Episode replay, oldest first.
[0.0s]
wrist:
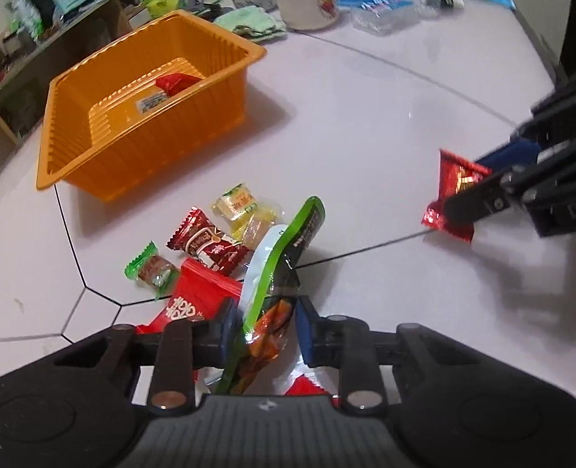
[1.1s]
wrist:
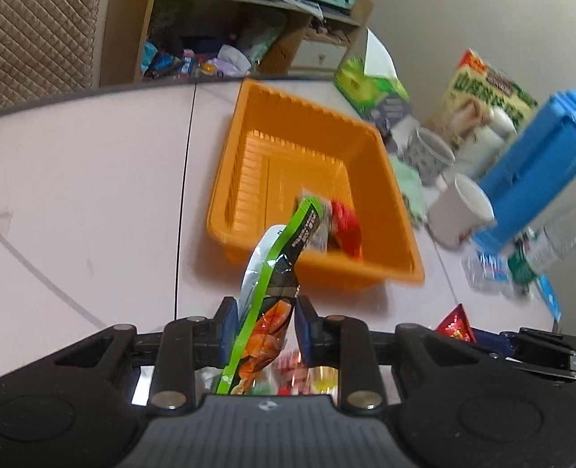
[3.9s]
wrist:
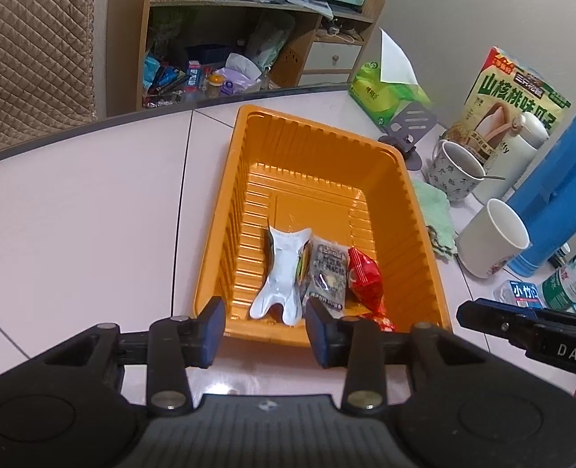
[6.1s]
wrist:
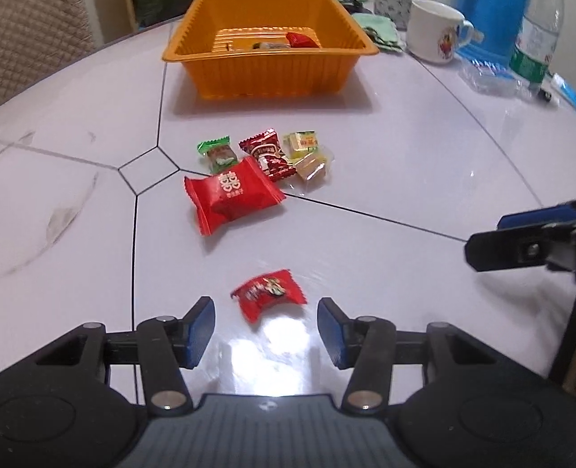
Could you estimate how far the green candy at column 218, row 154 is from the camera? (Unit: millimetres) 267 millimeters, roughly.
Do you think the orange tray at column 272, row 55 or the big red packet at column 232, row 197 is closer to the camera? Pretty sure it's the big red packet.
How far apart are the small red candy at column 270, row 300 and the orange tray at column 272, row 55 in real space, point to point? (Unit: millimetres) I'd say 229 millimeters.
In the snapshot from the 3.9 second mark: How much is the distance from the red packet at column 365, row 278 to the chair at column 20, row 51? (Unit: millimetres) About 958 millimeters apart.
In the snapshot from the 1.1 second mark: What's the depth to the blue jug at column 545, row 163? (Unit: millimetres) I'd estimate 405 millimeters.
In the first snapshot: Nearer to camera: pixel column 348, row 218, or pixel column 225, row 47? Pixel column 348, row 218 is closer.
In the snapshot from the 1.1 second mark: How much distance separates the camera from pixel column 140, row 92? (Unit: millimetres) It's roughly 423 millimeters from the lens.
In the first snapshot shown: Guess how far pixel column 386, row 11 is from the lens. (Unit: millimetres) Around 334 millimeters.
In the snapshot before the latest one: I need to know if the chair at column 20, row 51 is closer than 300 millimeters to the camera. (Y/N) N
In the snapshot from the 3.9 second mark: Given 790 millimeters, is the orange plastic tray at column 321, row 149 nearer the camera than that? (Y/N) Y
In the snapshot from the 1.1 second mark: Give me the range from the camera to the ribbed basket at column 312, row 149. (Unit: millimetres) Maybe 483 millimeters.
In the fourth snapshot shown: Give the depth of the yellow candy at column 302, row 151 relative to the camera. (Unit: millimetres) Somewhere near 279 millimeters.
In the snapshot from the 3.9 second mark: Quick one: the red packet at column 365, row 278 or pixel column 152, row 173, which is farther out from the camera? Pixel column 152, row 173 lies farther out.
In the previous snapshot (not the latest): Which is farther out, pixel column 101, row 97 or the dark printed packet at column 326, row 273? Pixel column 101, row 97 is more distant.
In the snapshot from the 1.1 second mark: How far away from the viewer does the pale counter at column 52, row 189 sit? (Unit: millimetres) Close to 278 millimeters.
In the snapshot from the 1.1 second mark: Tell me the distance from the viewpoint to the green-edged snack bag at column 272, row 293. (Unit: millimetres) It's about 148 millimeters away.
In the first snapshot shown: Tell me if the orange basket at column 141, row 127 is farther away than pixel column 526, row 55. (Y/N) N
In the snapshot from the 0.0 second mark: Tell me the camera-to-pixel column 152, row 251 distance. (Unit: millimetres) Close to 220 millimeters.
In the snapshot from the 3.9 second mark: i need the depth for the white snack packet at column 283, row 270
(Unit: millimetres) 297 millimeters or so.
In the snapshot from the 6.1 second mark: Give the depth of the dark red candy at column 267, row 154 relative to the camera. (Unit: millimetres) 264 millimeters.
